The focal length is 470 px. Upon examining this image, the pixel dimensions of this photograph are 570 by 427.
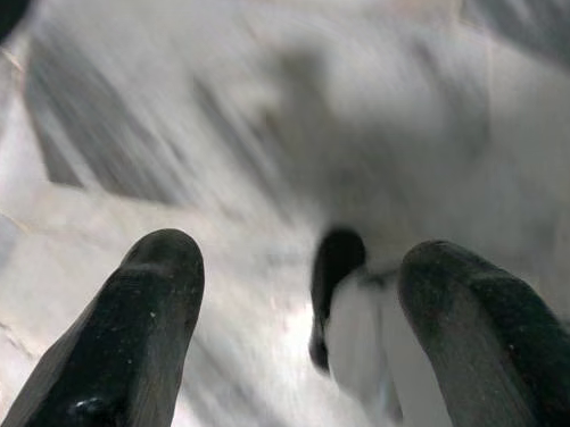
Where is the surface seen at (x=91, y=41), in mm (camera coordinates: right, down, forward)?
(-279, -249, 662)

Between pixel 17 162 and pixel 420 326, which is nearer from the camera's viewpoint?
pixel 420 326

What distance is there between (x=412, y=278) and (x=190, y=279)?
4.7 cm

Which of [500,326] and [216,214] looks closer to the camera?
[500,326]

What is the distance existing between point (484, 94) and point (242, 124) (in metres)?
0.33

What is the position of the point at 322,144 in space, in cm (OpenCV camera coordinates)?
(5.2, -9.5, 64.7)

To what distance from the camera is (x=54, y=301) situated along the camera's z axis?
65.1 cm

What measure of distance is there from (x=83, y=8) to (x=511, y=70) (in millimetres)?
611

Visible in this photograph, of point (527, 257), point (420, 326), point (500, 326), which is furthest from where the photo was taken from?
point (527, 257)

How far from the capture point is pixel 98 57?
0.66m

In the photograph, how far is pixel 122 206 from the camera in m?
0.65

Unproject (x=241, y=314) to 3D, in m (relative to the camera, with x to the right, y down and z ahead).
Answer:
(-0.060, 0.139, 0.640)

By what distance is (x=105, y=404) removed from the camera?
5.4 cm

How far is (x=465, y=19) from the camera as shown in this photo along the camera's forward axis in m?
0.65

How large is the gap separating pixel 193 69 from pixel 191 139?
99 mm

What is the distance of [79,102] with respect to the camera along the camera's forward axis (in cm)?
66.1

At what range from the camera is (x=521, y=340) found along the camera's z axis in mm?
64

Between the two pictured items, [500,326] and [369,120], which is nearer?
[500,326]

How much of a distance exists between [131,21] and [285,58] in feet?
0.75

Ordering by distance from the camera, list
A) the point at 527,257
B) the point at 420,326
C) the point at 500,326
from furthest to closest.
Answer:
the point at 527,257, the point at 420,326, the point at 500,326

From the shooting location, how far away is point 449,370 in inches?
3.29

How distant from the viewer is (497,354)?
0.07 meters

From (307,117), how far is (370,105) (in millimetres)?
88
